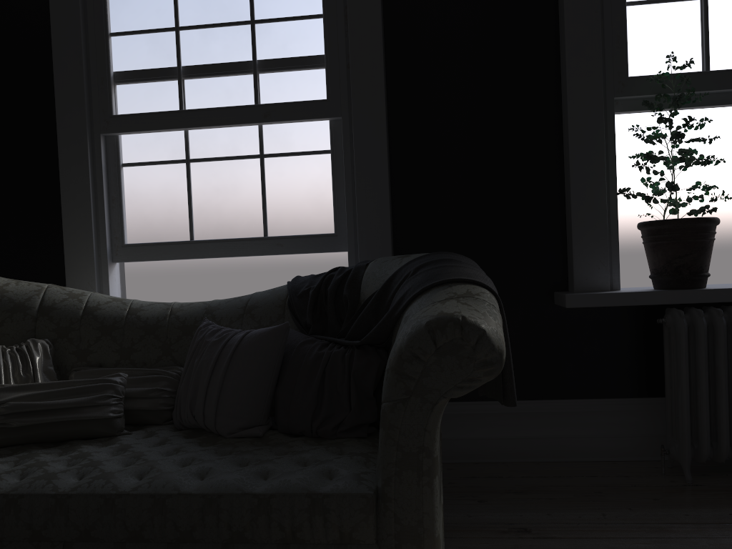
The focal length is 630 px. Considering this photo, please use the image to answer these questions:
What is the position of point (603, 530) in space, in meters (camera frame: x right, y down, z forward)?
(0.95, 0.97, 2.53)

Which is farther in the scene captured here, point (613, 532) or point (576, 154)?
point (576, 154)

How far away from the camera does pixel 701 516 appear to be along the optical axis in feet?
8.58

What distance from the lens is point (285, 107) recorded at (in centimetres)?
343

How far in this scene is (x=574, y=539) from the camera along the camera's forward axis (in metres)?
2.46

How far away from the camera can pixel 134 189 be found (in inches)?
142

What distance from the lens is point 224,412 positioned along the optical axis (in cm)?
246

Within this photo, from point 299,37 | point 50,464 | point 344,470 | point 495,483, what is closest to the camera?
point 344,470

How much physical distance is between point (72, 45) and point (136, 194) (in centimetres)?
88

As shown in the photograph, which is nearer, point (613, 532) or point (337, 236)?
point (613, 532)

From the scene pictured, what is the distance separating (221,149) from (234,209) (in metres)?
0.35

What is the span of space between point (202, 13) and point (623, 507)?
3.26 metres

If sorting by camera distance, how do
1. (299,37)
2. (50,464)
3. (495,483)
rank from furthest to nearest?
(299,37) > (495,483) > (50,464)

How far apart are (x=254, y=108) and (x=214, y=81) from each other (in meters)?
0.28

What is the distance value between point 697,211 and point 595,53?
942 millimetres

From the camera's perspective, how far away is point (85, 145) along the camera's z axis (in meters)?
3.52

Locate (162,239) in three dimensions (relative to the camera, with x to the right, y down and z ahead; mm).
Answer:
(-1158, -270, 3608)

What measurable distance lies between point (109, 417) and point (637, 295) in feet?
8.08

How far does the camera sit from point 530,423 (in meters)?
3.43

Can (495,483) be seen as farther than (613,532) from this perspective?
Yes

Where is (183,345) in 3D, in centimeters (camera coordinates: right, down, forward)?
(-84, 27, 292)

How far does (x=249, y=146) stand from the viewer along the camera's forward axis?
3537mm

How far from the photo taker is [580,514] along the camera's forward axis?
2.69 metres
